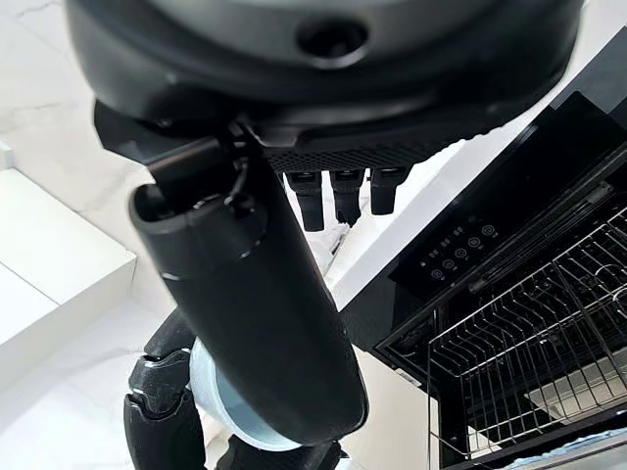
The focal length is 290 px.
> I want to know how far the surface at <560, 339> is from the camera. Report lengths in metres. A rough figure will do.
~0.48 metres.
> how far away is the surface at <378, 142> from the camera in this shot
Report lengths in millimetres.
~67 millimetres.
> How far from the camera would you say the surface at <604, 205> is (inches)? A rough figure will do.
~15 inches.
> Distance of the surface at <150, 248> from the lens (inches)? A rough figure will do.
~3 inches.
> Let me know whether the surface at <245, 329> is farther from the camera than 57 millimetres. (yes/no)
Yes.
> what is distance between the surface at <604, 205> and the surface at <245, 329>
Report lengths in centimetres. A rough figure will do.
~50 centimetres.
